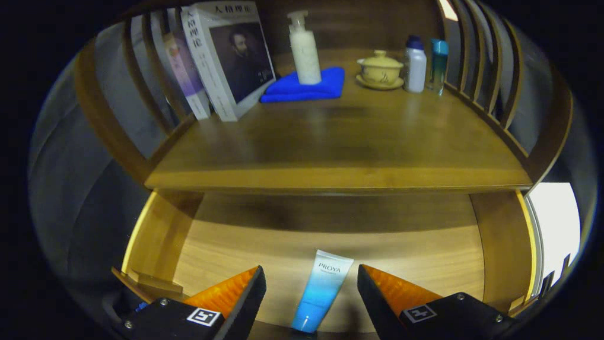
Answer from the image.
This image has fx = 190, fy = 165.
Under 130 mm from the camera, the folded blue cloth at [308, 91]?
Nope.

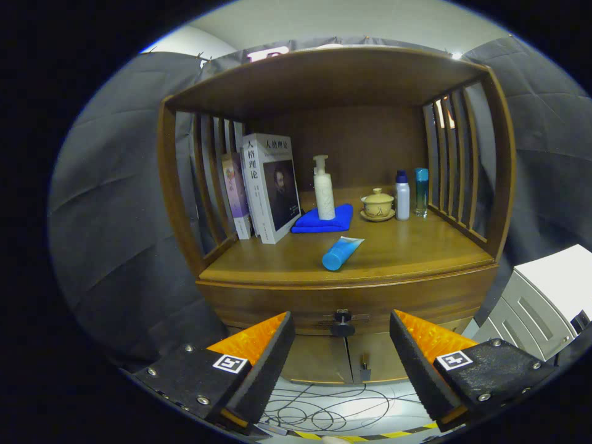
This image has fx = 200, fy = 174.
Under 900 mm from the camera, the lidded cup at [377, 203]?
Yep.

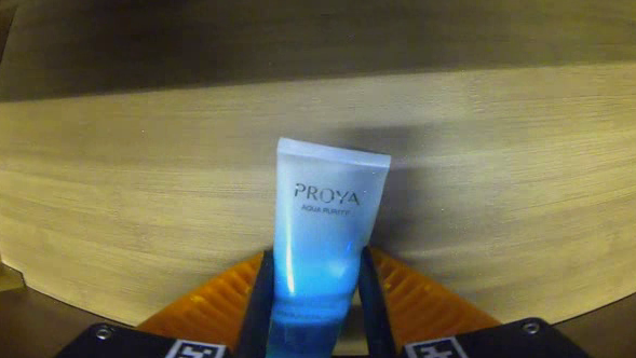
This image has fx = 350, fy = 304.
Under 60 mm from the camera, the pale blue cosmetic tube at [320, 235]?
Nope.

